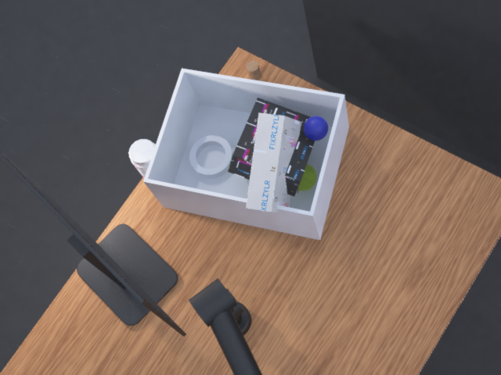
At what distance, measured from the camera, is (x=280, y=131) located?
167.8cm

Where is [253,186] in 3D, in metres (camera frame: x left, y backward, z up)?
(-0.006, -1.695, 0.003)

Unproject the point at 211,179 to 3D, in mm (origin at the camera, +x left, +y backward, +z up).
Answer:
(96, -1963, 20)

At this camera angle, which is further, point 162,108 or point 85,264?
point 162,108

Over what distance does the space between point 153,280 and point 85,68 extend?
1.30 m

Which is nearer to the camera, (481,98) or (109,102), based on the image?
(481,98)

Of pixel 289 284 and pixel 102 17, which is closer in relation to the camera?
pixel 289 284

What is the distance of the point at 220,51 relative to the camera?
2.86m

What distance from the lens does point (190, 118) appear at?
200.1 centimetres

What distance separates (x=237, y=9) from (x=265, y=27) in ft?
0.45

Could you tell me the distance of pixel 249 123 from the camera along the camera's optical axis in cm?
182.1

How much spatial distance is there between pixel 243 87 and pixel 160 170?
0.28 meters

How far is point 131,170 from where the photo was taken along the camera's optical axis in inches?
107.91

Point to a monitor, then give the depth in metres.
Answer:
[124,255], 1.921 metres

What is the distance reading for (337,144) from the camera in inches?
72.36

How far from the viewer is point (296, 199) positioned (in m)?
1.90

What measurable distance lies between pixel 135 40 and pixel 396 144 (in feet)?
4.47

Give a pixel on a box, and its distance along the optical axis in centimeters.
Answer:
(272, 162), 168.3 centimeters

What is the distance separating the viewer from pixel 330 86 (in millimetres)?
2728
